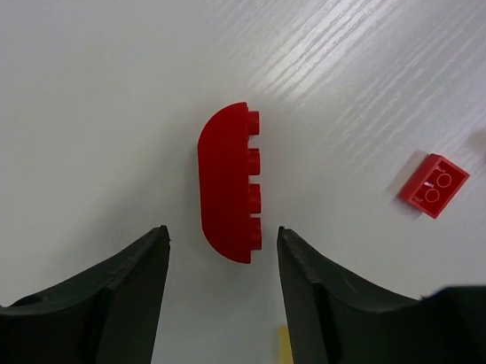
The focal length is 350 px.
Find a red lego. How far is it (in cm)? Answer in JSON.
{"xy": [438, 178], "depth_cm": 14.9}
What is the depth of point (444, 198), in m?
0.15
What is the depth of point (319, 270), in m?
0.10
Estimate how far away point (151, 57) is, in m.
0.15
